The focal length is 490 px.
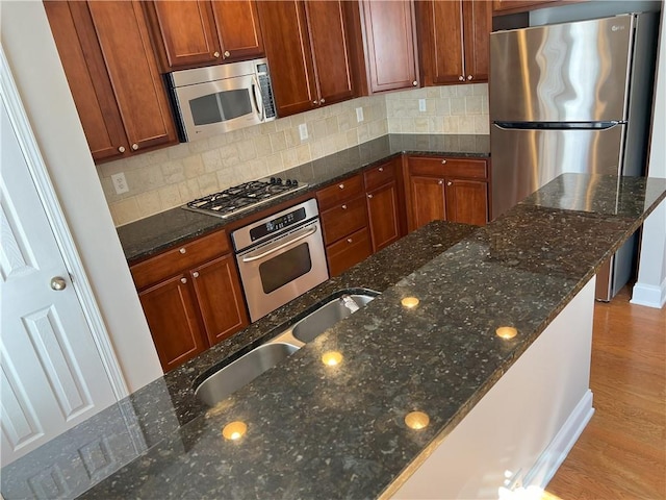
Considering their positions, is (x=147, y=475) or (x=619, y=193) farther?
(x=619, y=193)

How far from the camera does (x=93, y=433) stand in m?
1.12

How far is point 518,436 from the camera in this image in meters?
1.61

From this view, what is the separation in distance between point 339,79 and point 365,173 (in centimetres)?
69

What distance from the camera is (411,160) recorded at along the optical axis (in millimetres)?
3754

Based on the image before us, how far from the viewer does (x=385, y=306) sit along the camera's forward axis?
128 cm

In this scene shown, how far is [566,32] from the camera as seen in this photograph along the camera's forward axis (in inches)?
105

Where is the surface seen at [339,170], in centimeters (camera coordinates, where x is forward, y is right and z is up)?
(344, 5, 56)

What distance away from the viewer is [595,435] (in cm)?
213

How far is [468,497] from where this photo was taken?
1390 mm

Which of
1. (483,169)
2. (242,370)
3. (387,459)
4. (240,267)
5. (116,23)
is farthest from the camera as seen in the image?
(483,169)

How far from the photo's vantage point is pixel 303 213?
122 inches

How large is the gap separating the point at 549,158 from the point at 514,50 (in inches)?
26.9

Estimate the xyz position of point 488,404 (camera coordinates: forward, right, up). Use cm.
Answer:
(138, 44, -43)

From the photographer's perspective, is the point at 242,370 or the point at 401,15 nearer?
the point at 242,370

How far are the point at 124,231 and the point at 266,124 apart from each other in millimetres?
1295

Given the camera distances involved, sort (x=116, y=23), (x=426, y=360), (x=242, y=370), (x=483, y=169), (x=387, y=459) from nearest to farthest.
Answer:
(x=387, y=459) → (x=426, y=360) → (x=242, y=370) → (x=116, y=23) → (x=483, y=169)

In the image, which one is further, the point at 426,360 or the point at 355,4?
the point at 355,4

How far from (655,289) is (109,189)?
327 centimetres

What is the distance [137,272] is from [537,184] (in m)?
2.44

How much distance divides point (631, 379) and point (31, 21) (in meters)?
3.05

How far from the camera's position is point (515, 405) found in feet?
5.00

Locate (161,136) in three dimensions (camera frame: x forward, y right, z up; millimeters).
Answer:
(2629, -917, 605)
